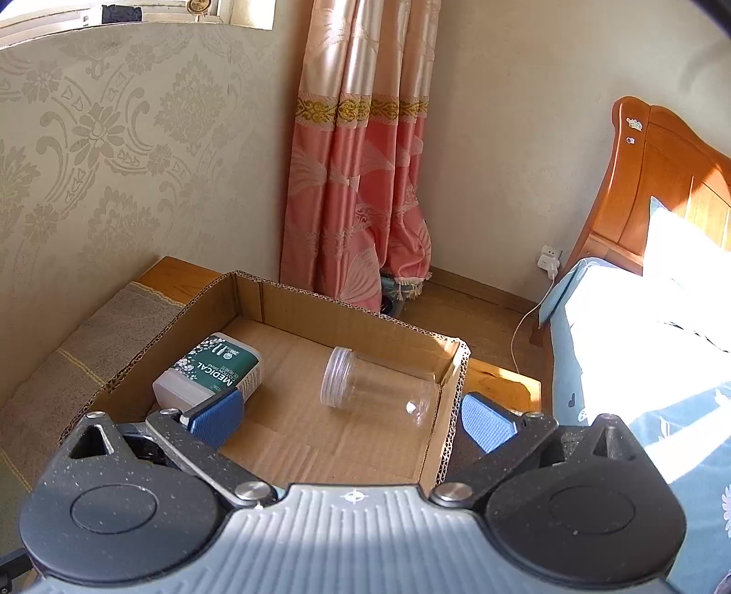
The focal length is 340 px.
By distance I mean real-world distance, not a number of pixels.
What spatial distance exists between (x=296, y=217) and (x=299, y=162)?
14.5 cm

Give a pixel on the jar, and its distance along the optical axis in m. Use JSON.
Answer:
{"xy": [379, 389], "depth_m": 0.327}

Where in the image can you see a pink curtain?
(361, 183)

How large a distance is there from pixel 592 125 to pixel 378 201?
33.79 inches

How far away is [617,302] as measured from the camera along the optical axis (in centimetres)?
75.5

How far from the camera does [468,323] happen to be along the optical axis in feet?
4.212

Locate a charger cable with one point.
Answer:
(516, 336)

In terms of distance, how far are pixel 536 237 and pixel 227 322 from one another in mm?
1237

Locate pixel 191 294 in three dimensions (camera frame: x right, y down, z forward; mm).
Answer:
(-213, -26, 411)

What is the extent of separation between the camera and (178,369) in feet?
0.815

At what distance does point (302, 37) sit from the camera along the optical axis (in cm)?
56.6

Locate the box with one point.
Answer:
[446, 411]

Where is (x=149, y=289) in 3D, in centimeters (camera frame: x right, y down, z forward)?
(-27.6, -3.4, 40.1)

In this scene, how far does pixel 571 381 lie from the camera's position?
0.796m

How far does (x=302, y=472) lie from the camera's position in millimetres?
252

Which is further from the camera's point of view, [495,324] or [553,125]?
[495,324]

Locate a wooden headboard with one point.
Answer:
(663, 183)

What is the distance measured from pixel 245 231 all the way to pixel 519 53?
3.528 feet

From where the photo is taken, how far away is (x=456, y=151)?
1101 mm

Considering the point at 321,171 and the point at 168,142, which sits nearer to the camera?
the point at 168,142

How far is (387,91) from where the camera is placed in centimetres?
70.0

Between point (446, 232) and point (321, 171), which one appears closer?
point (321, 171)
